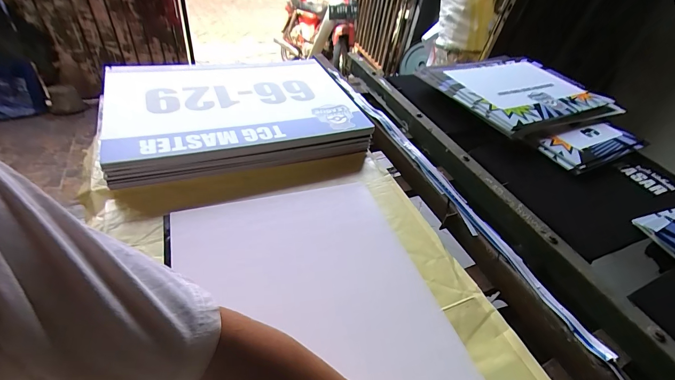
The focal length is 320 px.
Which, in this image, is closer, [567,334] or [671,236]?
[567,334]

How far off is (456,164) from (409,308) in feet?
1.46

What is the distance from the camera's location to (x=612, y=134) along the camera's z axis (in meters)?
1.05

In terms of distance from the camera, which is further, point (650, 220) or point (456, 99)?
point (456, 99)

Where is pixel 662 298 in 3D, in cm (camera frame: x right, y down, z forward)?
(64.4, 21.5, 63.9)

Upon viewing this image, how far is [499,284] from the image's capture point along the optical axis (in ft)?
2.02

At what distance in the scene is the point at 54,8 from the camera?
206.1 centimetres

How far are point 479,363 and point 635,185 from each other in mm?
847

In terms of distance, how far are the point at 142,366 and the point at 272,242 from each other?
1.284ft

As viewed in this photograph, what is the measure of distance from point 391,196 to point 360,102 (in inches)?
14.20

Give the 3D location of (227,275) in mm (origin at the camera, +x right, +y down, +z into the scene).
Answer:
(-201, 156, 592)

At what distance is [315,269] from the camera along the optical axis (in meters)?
0.61

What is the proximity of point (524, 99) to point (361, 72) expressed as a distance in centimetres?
56.0

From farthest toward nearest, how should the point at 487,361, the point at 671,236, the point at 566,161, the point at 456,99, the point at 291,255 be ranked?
the point at 456,99
the point at 566,161
the point at 671,236
the point at 291,255
the point at 487,361

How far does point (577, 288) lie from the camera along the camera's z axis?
61.8 centimetres

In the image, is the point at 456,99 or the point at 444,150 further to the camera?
the point at 456,99

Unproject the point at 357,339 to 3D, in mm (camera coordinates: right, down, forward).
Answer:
(35, 264, 573)

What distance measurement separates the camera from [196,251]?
58.9 centimetres

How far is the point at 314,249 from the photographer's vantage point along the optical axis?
624 mm

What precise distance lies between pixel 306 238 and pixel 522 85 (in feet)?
3.35

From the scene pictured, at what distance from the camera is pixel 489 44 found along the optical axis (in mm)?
1973

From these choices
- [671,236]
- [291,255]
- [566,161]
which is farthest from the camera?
[566,161]

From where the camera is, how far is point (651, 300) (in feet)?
2.10
